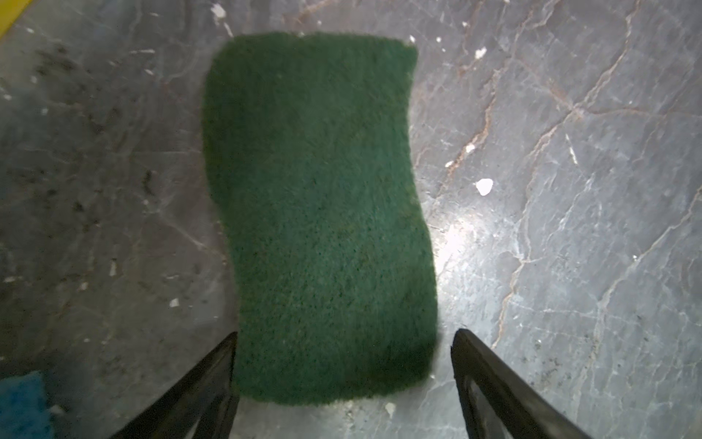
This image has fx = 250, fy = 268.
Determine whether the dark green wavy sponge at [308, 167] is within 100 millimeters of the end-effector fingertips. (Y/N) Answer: Y.
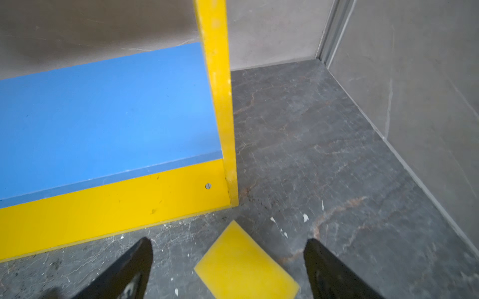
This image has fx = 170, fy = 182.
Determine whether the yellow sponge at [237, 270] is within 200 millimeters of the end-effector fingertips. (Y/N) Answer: Y.
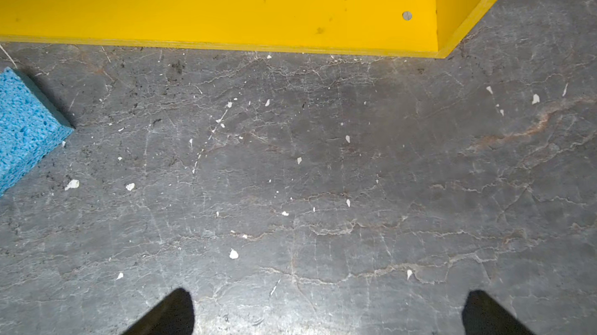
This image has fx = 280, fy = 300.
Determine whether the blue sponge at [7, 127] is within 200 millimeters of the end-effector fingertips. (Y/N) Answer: N.
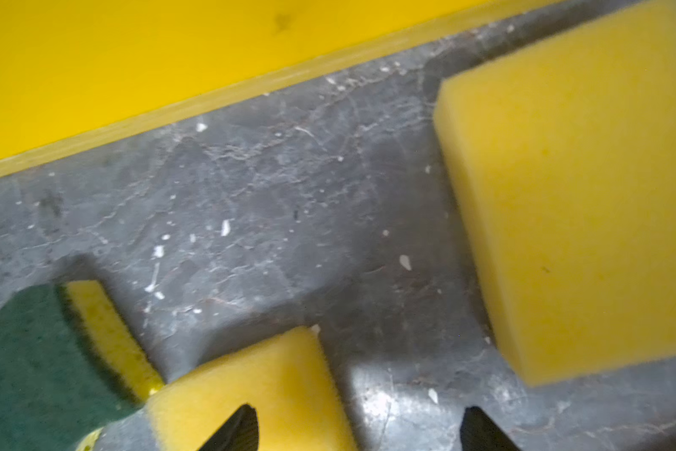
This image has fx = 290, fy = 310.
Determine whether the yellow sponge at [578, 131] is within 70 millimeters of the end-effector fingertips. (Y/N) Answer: N.
